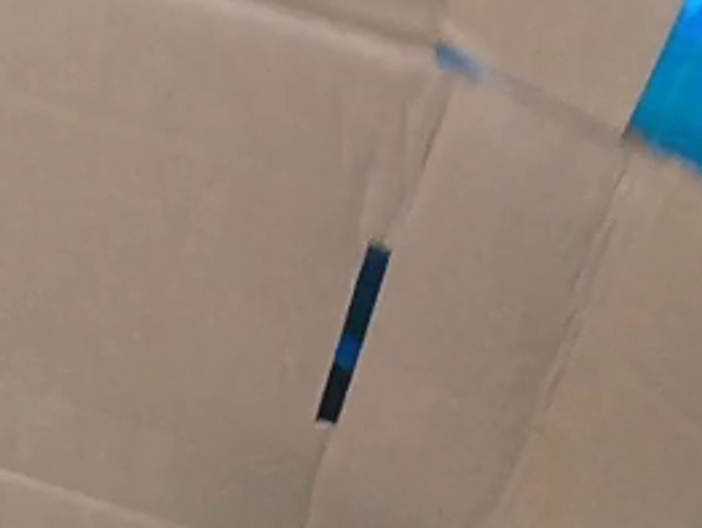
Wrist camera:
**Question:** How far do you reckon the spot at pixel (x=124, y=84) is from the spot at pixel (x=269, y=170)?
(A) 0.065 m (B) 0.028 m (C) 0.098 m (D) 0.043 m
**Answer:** (D) 0.043 m

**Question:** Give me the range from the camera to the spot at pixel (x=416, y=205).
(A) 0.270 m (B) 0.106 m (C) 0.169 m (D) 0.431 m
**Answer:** (A) 0.270 m

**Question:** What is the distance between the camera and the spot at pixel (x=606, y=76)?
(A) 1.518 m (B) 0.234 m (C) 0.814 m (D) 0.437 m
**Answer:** (B) 0.234 m

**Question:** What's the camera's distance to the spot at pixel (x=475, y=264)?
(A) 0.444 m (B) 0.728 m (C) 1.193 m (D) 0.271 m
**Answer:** (D) 0.271 m

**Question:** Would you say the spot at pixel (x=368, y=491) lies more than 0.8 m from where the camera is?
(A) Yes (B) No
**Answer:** (B) No

